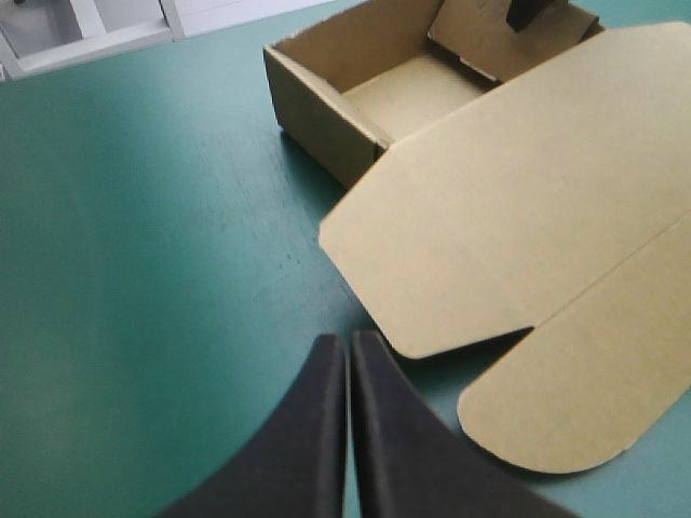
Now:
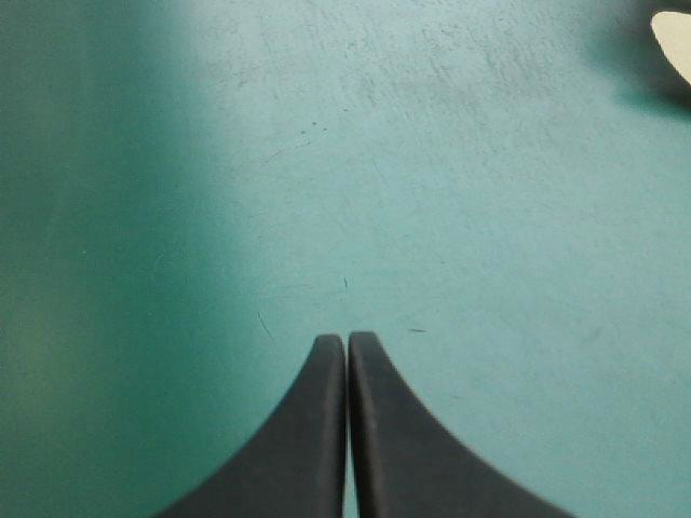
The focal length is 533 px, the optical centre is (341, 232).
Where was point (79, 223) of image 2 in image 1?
[110, 386]
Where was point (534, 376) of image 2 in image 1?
hidden
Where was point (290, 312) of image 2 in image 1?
hidden
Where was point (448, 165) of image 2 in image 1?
hidden
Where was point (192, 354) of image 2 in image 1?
hidden
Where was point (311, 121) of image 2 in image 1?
[287, 253]
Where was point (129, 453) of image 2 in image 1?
out of view
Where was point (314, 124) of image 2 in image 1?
[290, 256]
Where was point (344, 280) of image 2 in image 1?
hidden
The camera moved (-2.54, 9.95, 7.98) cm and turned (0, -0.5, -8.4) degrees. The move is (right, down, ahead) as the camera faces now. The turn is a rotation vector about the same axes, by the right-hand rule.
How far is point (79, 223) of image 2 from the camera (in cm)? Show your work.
In image 1: (110, 386)
Lens distortion: small
Corrected for the turn = (110, 386) rotated by (0, 0.5, 8.4) degrees = (96, 350)
Parallax in y = 350 - 223 = 127 px
Pixels from centre = 350 - 232 = 118 px
Depth = (focal length * move down - pixels from centre * move ahead) / parallax = (533 * 9.95 - 118 * 7.98) / 127 = (5303.35 - 941.64) / 127 = 4361.71 / 127 = 34.3 cm
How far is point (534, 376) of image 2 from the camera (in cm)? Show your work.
In image 1: hidden, so can't triangulate
Depth by eye ~ 29.0 cm
